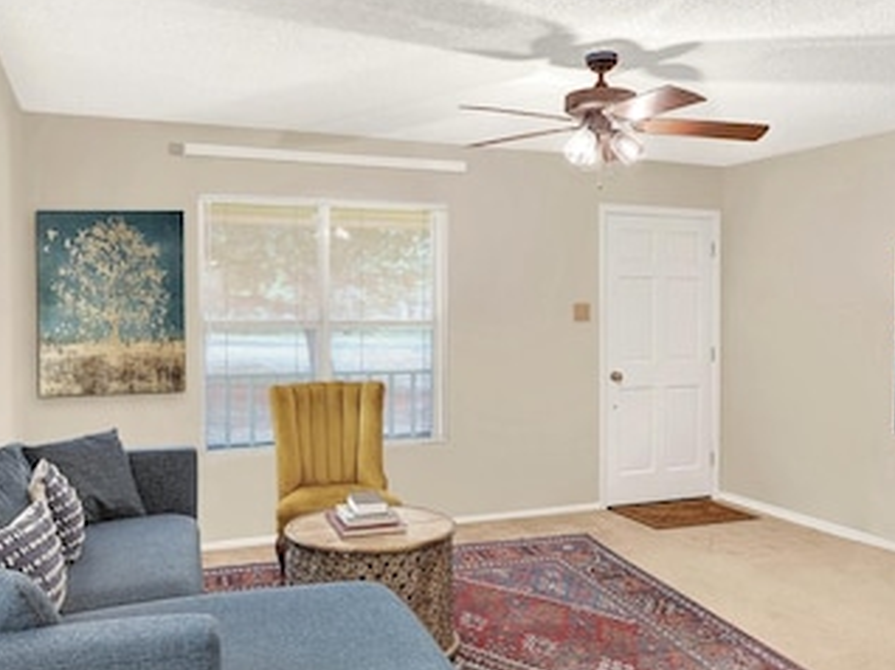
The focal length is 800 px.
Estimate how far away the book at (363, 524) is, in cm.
308.3
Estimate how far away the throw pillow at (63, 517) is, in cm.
280.9
